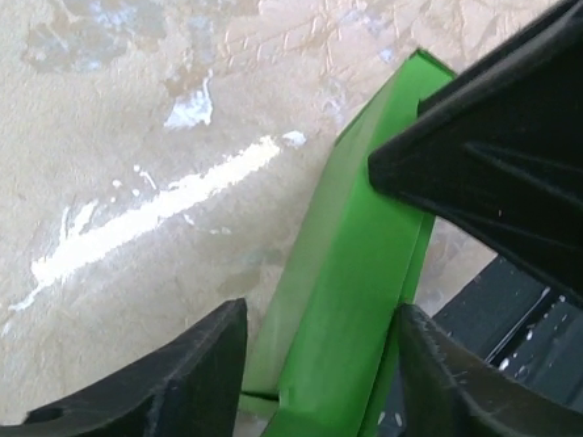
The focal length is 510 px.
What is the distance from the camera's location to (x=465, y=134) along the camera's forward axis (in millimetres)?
116

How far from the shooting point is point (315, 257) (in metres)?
0.152

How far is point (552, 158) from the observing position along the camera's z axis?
0.344 feet

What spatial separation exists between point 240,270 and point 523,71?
0.146 metres

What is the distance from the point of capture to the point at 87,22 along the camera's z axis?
222 mm

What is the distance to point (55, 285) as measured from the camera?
0.193 metres

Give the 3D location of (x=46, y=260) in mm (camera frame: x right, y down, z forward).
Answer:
(-87, 15, 194)

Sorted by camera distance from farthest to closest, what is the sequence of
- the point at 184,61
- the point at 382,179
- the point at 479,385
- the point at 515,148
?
the point at 184,61
the point at 382,179
the point at 515,148
the point at 479,385

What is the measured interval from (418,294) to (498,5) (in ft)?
0.654

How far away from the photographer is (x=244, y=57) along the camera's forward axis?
24.3cm

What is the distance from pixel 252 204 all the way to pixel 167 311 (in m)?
0.057

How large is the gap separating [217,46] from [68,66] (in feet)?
0.205

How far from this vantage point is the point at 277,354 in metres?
0.143

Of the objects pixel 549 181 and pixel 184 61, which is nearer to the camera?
pixel 549 181

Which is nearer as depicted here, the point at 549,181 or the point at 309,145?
the point at 549,181

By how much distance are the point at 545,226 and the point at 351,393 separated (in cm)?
6.3

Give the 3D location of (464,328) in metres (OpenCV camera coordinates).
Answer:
(0.086, 0.055, 0.245)

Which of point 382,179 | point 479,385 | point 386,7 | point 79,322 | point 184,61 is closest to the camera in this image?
point 479,385

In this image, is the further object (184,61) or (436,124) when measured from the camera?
(184,61)

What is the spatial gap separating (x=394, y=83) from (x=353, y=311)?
79 mm

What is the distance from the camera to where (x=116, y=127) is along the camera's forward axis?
8.45 inches

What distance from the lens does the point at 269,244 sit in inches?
8.78

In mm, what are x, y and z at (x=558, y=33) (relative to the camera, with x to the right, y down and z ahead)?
(47, -33, 86)
